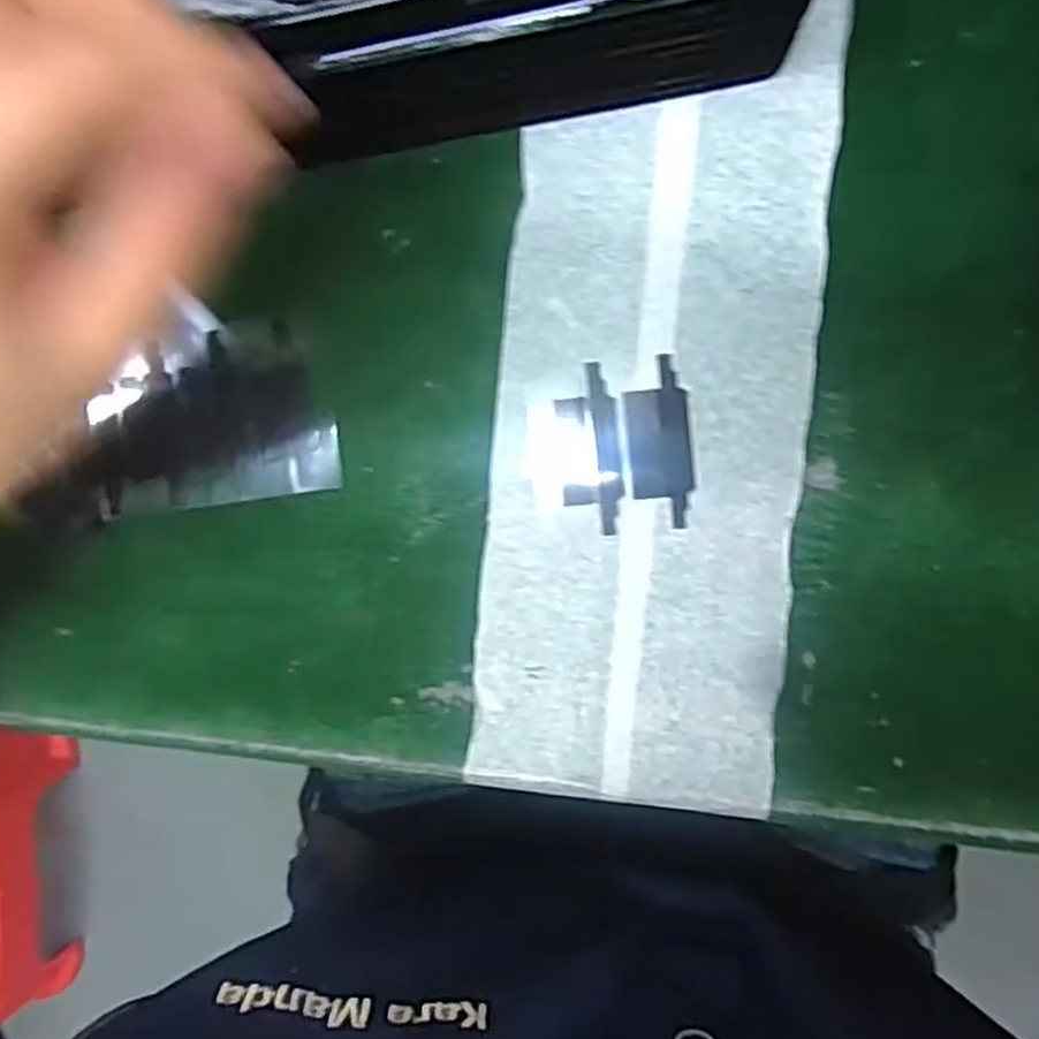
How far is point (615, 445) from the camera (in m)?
0.252
